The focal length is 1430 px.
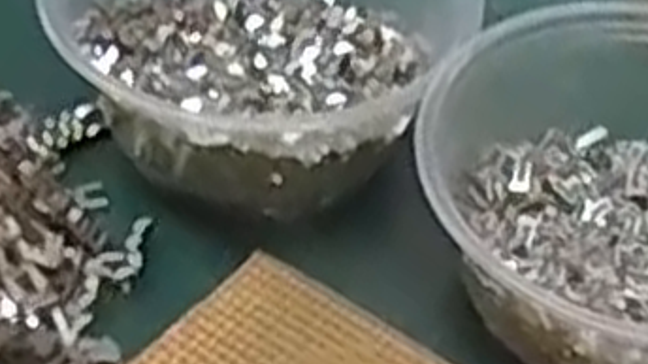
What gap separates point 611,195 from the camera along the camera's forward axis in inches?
17.70

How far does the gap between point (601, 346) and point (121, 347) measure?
136 millimetres

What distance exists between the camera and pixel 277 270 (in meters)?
0.430

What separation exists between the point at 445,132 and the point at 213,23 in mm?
114

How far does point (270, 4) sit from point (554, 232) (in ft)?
0.457

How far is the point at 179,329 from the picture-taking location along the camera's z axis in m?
0.414

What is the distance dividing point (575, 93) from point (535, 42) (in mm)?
48

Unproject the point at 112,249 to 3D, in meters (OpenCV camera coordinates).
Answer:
(-0.065, 0.021, 0.439)

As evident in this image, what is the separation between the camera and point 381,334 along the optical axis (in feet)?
1.367

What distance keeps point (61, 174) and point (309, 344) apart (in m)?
0.103

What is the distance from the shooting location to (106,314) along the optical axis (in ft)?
1.377

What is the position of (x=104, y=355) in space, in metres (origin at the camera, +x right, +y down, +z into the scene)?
(-0.063, 0.049, 0.406)

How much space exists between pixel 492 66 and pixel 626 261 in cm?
7.0

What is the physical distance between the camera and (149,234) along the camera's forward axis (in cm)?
44.8

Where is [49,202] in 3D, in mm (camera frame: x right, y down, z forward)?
(-84, 6, 435)

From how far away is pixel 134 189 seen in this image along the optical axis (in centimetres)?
47.8

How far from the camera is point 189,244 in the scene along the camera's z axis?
1.498ft

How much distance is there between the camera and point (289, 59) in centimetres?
49.6
